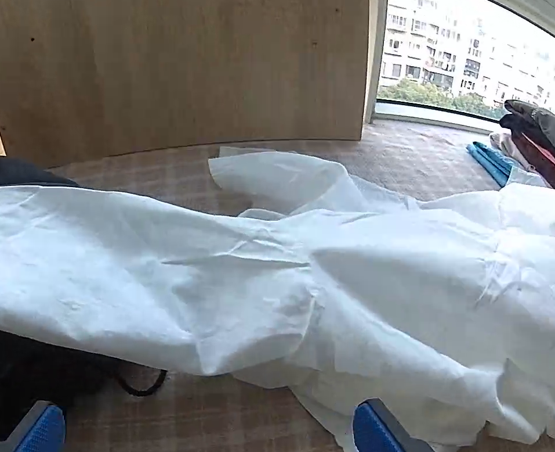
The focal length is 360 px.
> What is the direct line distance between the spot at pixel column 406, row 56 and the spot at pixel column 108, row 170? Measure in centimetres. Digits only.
55.0
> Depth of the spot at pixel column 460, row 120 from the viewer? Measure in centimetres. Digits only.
68.8
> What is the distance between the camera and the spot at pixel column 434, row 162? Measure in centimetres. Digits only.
55.4
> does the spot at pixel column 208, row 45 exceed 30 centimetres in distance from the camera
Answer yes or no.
Yes
